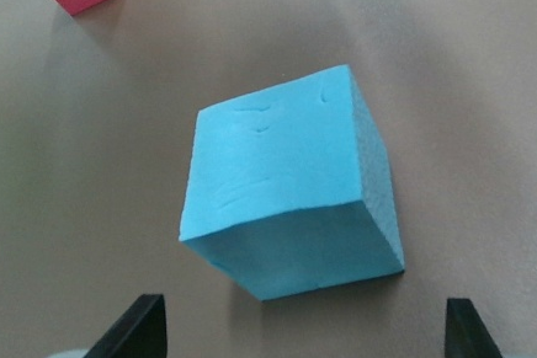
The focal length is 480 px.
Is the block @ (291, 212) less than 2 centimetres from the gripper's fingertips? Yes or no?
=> No
